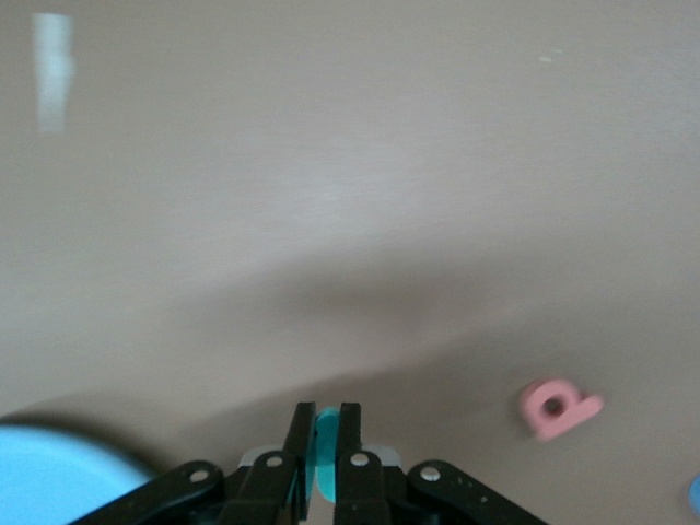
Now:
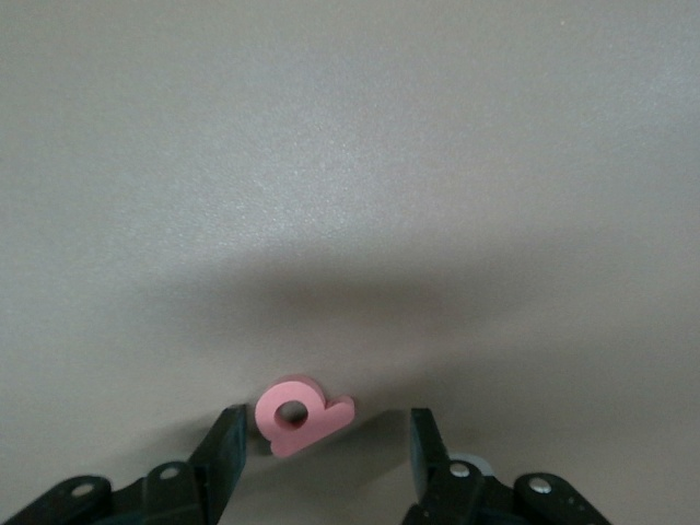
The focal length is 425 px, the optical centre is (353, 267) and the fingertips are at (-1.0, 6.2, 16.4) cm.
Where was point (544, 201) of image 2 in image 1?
out of view
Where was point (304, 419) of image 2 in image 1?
[559, 411]
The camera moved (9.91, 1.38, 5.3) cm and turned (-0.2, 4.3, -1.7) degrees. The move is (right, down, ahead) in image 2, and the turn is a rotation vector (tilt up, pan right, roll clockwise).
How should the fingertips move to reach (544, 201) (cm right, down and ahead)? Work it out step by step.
Same point in image 1: out of view, so can't triangulate
Depth ~ 15.9 cm
Right of the camera = (x - centre x) * depth / focal length = (544 - 353) * 15.9 / 425 = 7.1 cm
Down from the camera = (y - centre y) * depth / focal length = (201 - 267) * 15.9 / 425 = -2.5 cm
From the fingertips = (right, down, depth) - fingertips = (7.1, -2.5, 15.9) - (-1.0, 6.2, 16.4) = (8.1, -8.7, -0.5) cm
Between the fingers? no
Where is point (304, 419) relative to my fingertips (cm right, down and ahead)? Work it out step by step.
Same point in image 1: (559, 411)
Lens distortion: small
Without the rotation = (559, 411) rotated by (0.2, -4.3, 1.7) degrees = (517, 410)
Parallax in x = 517 - 304 = 213 px
Pixels from centre = 517 - 353 = 164 px
Depth = (focal length * move right - pixels from centre * move ahead) / parallax = (425 * 9.91 - 164 * 5.3) / 213 = (4211.75 - 869.2) / 213 = 3342.55 / 213 = 15.7 cm
Right of the camera = (x - centre x) * depth / focal length = (304 - 353) * 15.7 / 425 = -1.8 cm
Down from the camera = (y - centre y) * depth / focal length = (419 - 267) * 15.7 / 425 = 5.6 cm
From the fingertips = (right, down, depth) - fingertips = (-1.8, 5.6, 15.7) - (-1.0, 6.2, 16.4) = (-0.8, -0.6, -0.7) cm
Between the fingers? yes
